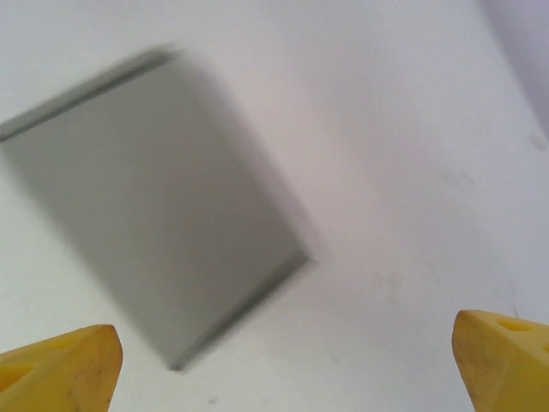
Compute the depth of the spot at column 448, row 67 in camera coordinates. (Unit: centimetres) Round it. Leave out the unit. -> 34
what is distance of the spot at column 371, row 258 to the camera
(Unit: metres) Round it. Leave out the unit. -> 0.28
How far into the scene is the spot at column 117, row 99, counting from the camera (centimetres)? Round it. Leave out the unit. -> 22
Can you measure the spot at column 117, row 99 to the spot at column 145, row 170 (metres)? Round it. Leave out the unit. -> 0.05
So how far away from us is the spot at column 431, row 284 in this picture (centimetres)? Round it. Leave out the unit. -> 30
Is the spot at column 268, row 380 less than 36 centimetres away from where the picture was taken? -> Yes
